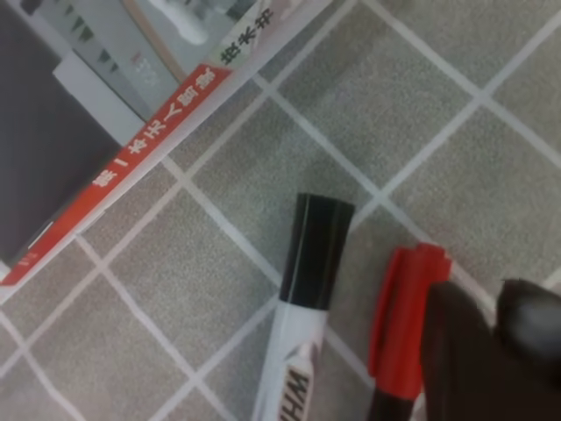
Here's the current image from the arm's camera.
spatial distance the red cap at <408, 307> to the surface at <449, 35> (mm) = 77
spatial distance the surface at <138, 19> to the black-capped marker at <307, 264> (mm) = 84
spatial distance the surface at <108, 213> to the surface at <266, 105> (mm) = 62
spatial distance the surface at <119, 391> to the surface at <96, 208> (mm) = 59
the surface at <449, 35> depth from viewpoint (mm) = 151
